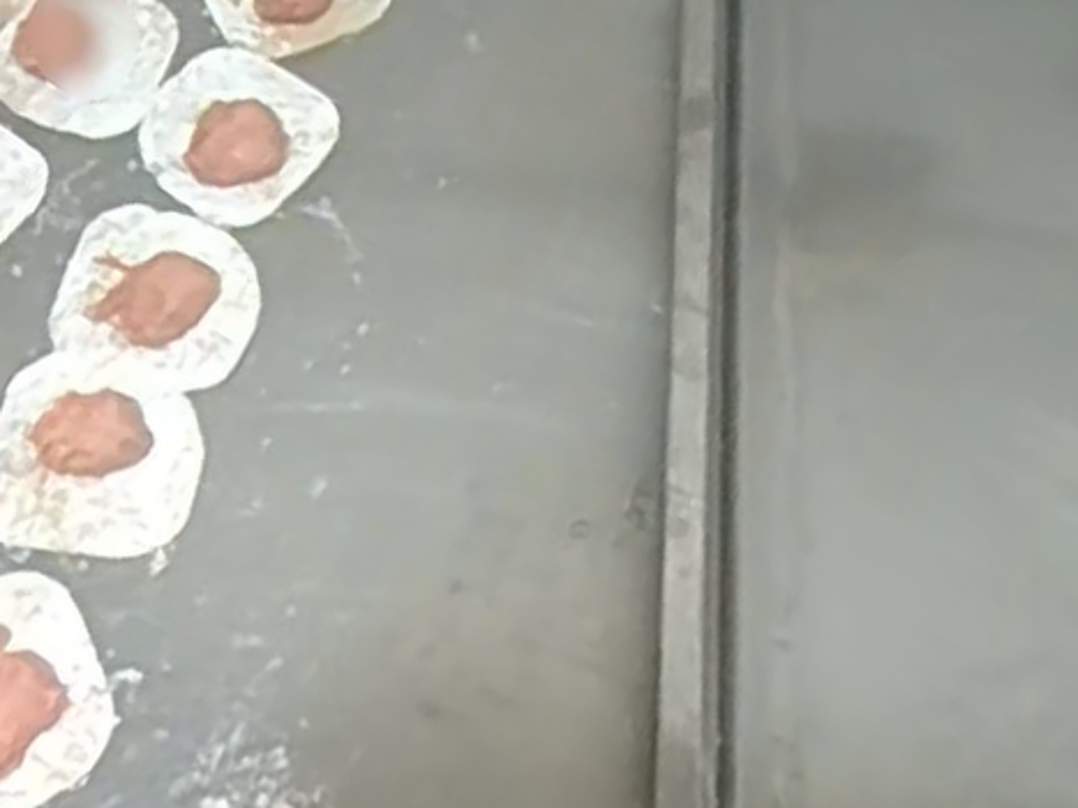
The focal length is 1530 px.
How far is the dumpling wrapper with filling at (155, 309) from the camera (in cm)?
58.9
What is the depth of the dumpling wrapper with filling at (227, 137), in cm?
62.8
